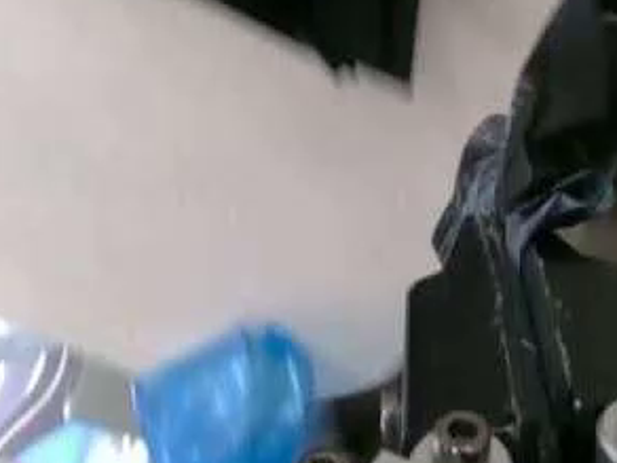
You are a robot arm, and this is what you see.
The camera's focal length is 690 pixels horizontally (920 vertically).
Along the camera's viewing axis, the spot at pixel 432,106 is 558 millimetres out.
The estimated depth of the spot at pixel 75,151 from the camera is 631 millimetres.
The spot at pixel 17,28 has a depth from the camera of 561 millimetres.
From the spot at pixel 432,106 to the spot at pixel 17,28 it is 321 millimetres.
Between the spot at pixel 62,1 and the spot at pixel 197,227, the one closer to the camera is the spot at pixel 62,1.
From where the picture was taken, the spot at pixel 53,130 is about 620 millimetres away.
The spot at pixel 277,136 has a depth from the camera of 597 millimetres.
